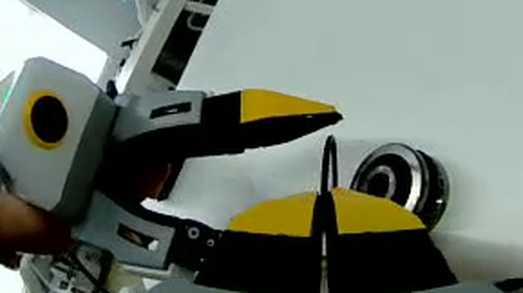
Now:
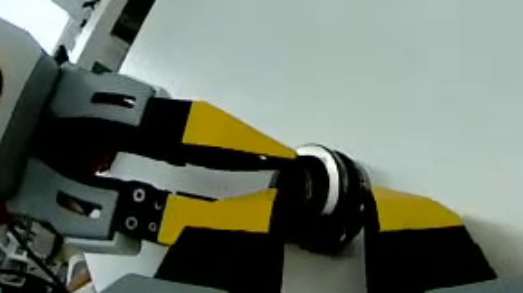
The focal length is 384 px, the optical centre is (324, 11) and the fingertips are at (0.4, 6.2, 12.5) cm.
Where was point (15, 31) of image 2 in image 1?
[74, 75]
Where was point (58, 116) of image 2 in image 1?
[121, 139]
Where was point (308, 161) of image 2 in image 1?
[390, 159]
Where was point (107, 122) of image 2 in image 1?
[168, 128]
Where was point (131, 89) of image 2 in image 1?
[185, 98]
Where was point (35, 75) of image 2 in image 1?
[95, 111]
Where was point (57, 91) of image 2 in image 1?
[116, 122]
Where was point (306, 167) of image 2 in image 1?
[388, 164]
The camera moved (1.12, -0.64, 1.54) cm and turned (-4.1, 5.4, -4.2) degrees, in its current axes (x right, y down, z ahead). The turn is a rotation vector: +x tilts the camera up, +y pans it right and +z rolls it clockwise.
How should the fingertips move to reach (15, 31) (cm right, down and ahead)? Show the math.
In image 1: (74, 75)
Lens distortion: too large to triangulate
Estimated depth ≈ 13.3 cm
Right of the camera ≈ -14.1 cm
Down from the camera ≈ 0.9 cm
Offset = (right, down, depth) − fingertips = (-14.1, 0.9, 13.3) − (0.4, 6.2, 12.5) = (-14.5, -5.3, 0.8) cm
Between the fingers? no
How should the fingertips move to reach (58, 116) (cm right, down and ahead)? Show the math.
In image 1: (121, 139)
Lens distortion: too large to triangulate
Estimated depth ≈ 14.4 cm
Right of the camera ≈ -12.5 cm
Down from the camera ≈ 5.0 cm
Offset = (right, down, depth) − fingertips = (-12.5, 5.0, 14.4) − (0.4, 6.2, 12.5) = (-12.9, -1.2, 1.9) cm
Between the fingers? no
